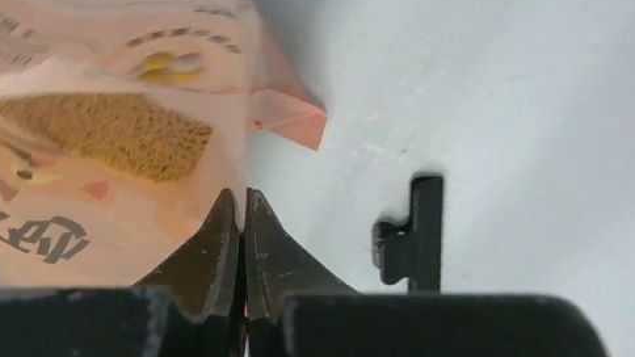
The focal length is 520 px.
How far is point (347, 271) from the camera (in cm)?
35.9
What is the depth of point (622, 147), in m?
0.295
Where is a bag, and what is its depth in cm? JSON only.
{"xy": [64, 138], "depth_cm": 23.0}
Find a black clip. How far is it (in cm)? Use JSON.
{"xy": [406, 248], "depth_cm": 33.3}
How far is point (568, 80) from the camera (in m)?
0.288
